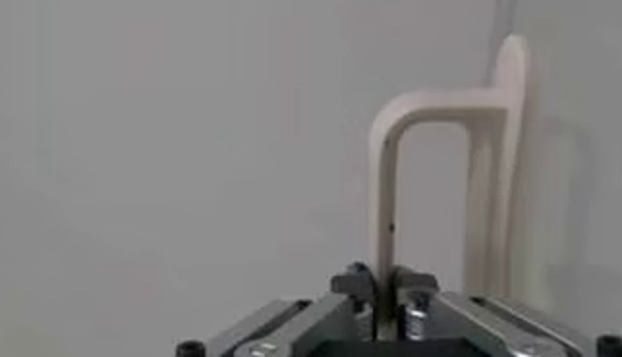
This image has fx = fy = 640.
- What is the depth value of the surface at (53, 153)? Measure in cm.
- about 60.2 cm
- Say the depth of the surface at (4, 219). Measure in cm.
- about 63.5 cm
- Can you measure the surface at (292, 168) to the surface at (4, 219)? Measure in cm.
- about 28.9 cm
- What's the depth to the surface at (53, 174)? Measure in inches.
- about 24.1 in
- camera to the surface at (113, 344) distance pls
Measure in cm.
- about 68.2 cm
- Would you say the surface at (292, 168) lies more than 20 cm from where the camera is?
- yep
